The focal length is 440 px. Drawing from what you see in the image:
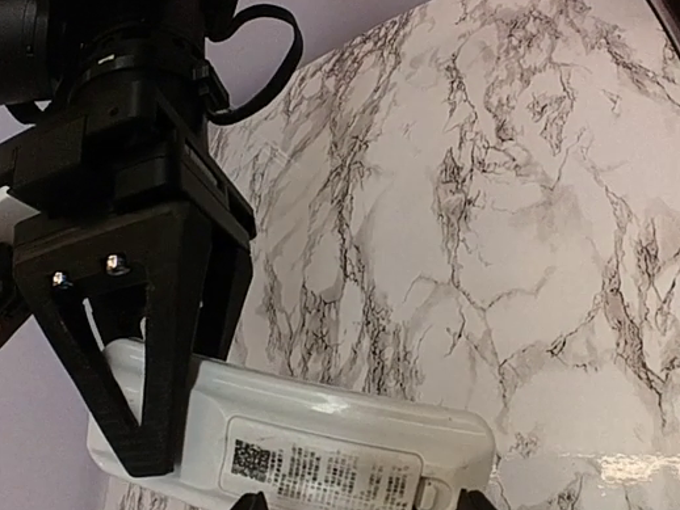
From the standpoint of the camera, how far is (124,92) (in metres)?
0.102

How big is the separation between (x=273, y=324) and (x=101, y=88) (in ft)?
1.026

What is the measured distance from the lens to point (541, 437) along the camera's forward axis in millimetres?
216

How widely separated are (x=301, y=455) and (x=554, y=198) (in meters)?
0.251

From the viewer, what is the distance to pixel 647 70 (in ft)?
0.881

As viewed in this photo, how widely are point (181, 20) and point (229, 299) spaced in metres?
0.111

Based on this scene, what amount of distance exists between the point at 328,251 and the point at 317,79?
325 mm

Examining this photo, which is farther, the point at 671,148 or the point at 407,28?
the point at 407,28

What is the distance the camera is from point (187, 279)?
11.6 centimetres

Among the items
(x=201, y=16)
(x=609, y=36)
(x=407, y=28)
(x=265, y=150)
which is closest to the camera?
(x=201, y=16)

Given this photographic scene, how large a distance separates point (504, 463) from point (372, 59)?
494mm

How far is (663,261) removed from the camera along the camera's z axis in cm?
21.1

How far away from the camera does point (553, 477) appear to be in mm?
200

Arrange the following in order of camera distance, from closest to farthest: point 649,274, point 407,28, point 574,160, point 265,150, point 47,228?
point 47,228
point 649,274
point 574,160
point 407,28
point 265,150

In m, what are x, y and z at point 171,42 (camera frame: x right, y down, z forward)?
(-0.063, -0.080, 0.146)

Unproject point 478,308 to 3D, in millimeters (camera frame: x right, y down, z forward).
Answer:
(92, 35, 283)

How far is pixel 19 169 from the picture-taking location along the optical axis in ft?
0.331

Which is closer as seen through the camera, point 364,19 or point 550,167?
point 550,167

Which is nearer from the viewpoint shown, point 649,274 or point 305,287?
point 649,274

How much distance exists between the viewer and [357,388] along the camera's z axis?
1.044ft

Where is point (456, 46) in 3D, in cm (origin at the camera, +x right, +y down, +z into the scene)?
(12.4, -22.9, 43.7)

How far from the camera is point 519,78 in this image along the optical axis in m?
0.355

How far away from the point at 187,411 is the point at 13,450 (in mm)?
571
